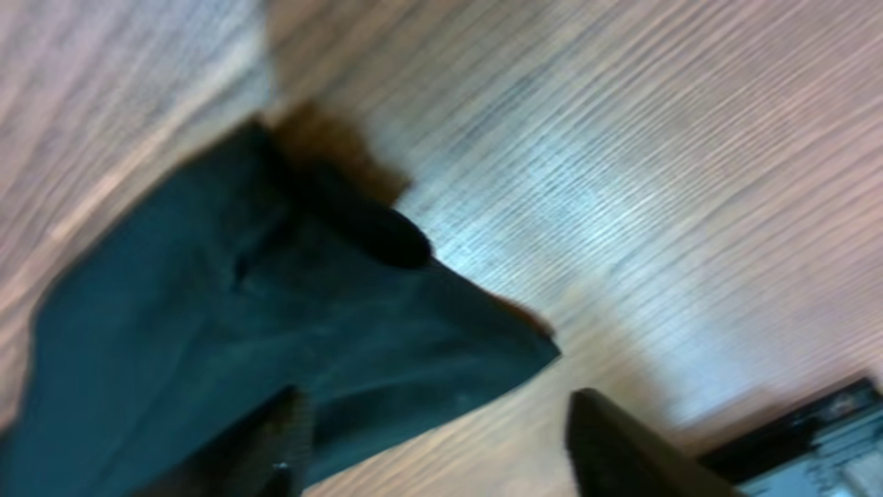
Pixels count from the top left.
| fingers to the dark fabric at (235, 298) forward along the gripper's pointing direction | 0.074 m |
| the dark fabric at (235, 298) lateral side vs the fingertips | left |
